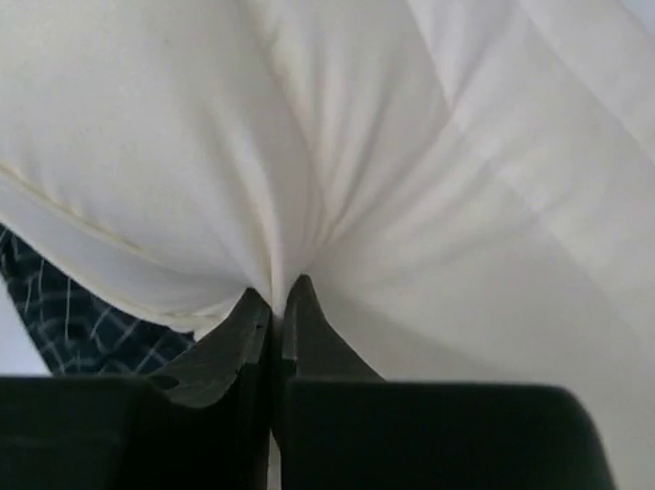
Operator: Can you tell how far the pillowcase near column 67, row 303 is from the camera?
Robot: Around 31.2 cm.
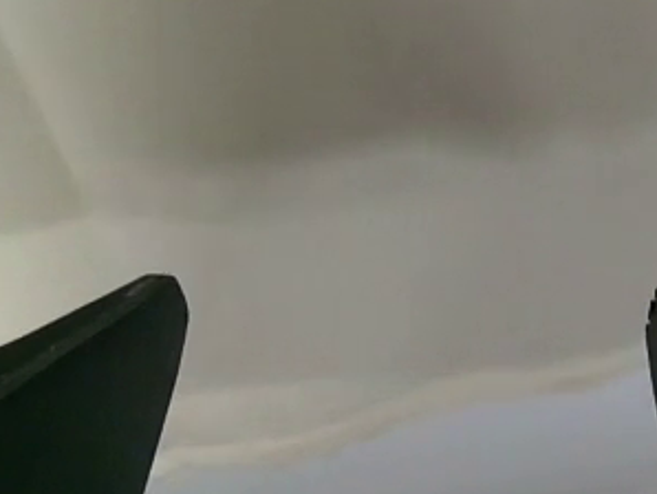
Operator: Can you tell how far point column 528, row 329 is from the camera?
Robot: Around 30.1 cm.
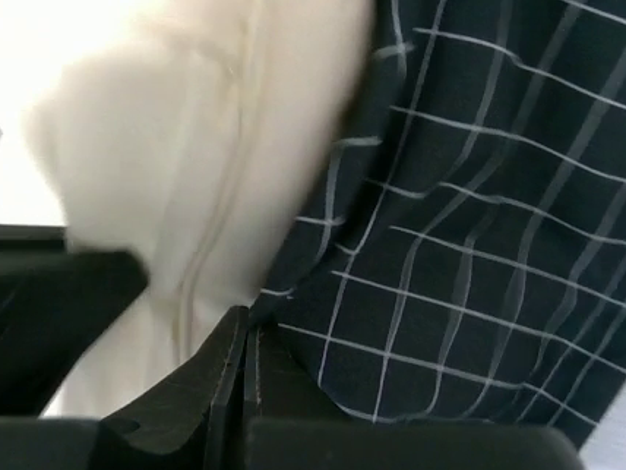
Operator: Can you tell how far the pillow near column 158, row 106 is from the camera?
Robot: Around 11.9 cm.
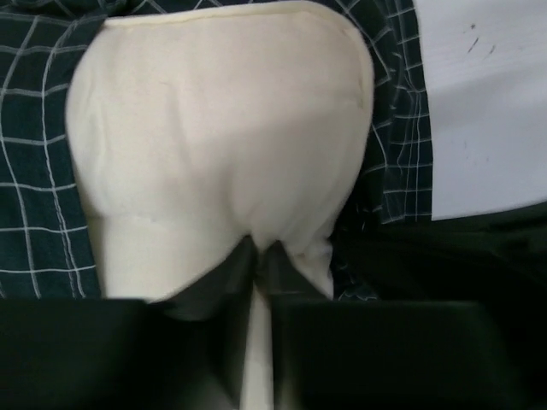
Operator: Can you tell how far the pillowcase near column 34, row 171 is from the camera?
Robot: Around 12.8 cm.
